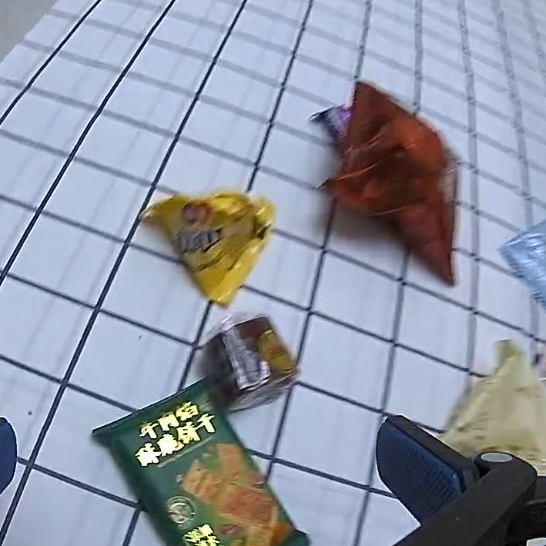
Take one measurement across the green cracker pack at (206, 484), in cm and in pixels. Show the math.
Actual size ~ 4.9 cm
Endpoints: (150, 521), (251, 455)
Size in the image = sqrt((251 - 150)**2 + (521 - 455)**2) = 121 px
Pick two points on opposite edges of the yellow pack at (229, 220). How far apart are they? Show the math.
Actual size ~ 4.8 cm
Endpoints: (181, 262), (259, 196)
Size in the image = sqrt((259 - 181)**2 + (262 - 196)**2) = 102 px
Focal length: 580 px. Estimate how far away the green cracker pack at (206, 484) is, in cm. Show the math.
Depth = focal length * actual size / size in the image = 580 * 4.9 / 121 = 23.5 cm
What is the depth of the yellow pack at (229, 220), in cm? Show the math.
Depth = focal length * actual size / size in the image = 580 * 4.8 / 102 = 27.3 cm
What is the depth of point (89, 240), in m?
0.28
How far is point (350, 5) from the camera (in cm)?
43.0
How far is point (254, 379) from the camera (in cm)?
23.4
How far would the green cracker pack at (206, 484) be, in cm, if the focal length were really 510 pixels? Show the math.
Depth = focal length * actual size / size in the image = 510 * 4.9 / 121 = 20.7 cm
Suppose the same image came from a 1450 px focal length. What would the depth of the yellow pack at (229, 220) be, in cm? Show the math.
Depth = focal length * actual size / size in the image = 1450 * 4.8 / 102 = 68.2 cm
